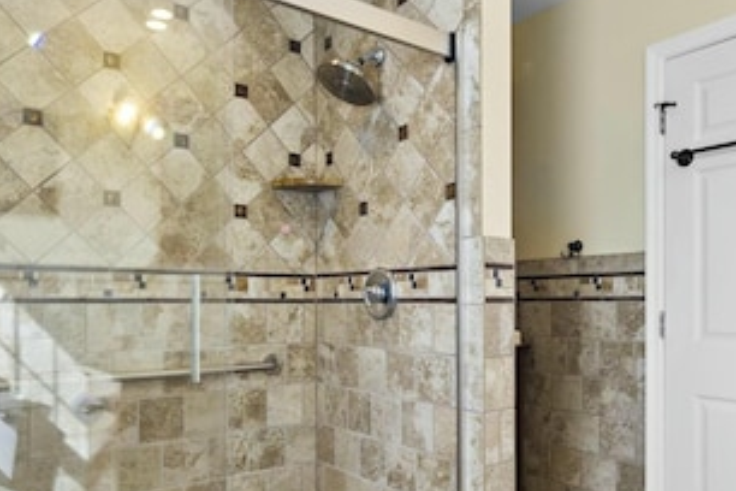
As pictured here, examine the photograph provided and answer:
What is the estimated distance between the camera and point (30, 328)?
167cm

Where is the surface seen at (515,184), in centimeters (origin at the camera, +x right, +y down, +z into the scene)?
(65, -26, 275)

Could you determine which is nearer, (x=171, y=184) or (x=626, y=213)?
(x=171, y=184)

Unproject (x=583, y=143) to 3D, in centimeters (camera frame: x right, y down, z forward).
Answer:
(85, -39, 250)

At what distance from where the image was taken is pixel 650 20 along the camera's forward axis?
2334mm

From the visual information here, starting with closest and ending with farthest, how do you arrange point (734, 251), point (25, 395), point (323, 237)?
1. point (25, 395)
2. point (734, 251)
3. point (323, 237)

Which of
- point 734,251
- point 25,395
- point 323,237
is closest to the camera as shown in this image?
point 25,395

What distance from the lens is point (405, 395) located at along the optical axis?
1.98 metres

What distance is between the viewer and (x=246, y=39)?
2356 millimetres

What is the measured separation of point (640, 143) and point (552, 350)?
870 mm

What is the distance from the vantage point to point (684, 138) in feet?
7.16

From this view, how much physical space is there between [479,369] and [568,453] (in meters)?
0.98

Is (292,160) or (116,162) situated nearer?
(116,162)

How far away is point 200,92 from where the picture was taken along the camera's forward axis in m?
1.91

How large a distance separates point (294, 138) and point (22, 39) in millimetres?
993

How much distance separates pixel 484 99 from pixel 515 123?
3.24 ft

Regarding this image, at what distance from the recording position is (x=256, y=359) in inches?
91.1

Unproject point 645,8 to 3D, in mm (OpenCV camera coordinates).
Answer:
(1012, -849, 2353)

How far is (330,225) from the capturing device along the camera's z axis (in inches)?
95.6

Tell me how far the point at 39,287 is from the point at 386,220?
3.49 feet

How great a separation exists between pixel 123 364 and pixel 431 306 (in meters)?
0.93

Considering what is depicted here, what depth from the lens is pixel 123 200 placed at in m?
1.84

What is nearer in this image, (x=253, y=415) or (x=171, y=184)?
(x=171, y=184)
